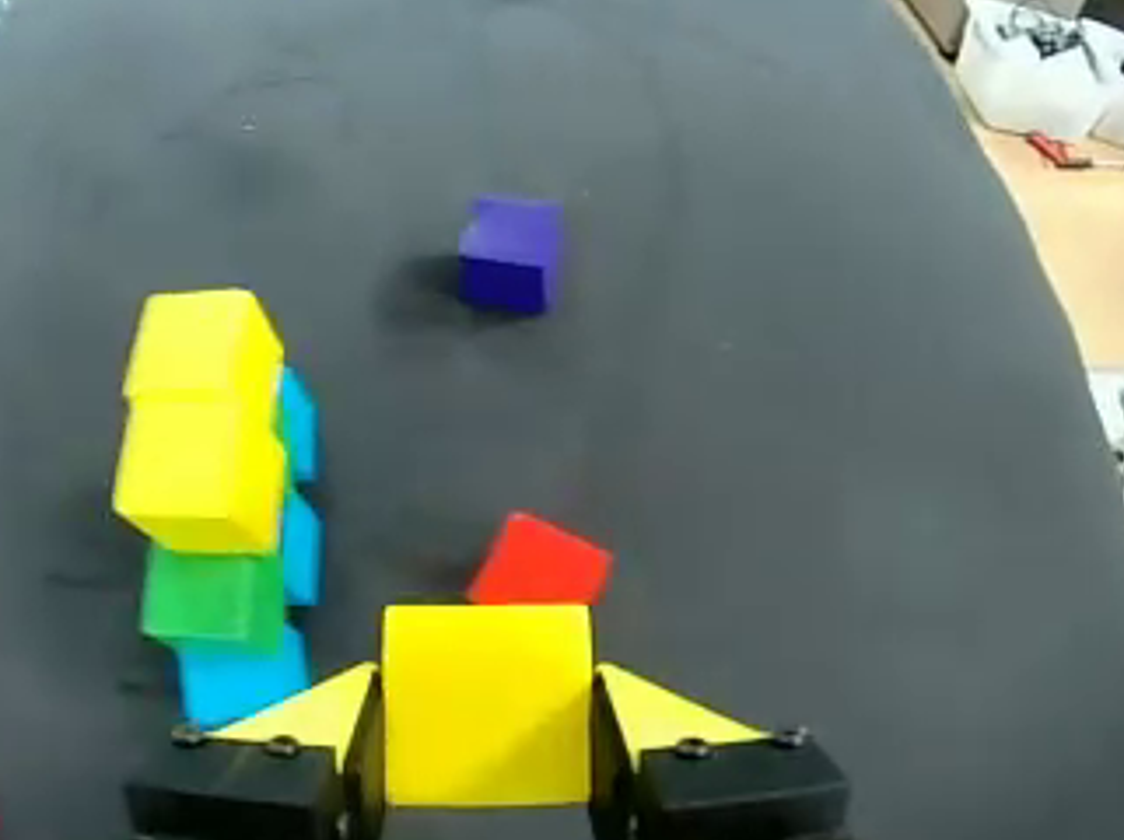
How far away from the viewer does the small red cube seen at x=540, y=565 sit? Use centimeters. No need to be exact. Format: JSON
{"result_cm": 20}
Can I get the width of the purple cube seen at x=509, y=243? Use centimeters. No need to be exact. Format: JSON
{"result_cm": 3}
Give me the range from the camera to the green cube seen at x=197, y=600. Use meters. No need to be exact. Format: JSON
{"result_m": 0.17}
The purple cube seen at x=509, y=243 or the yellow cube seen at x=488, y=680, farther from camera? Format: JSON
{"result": "purple cube"}
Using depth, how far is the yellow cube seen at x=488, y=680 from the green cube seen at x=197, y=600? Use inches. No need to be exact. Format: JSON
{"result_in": 4}
